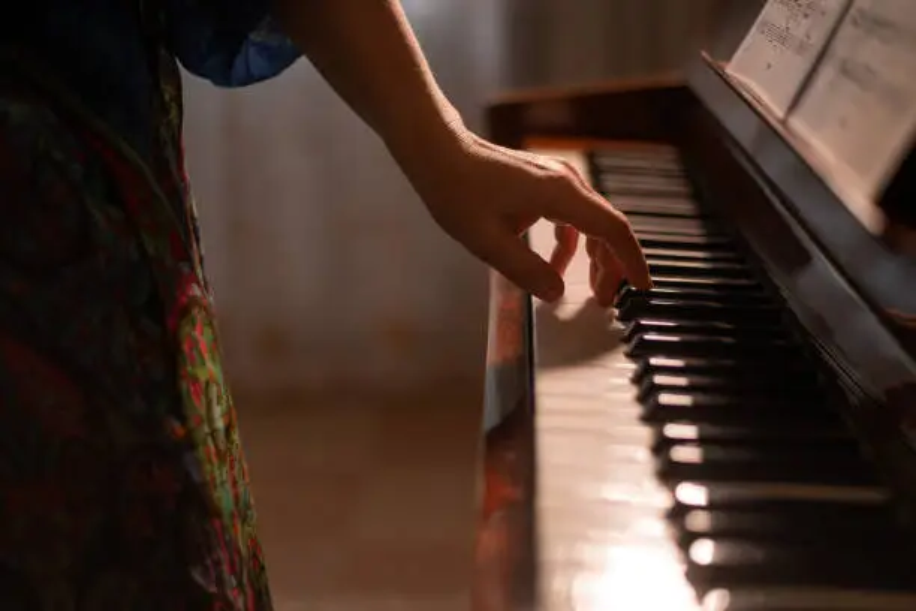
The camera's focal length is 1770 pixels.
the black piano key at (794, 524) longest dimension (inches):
3.3
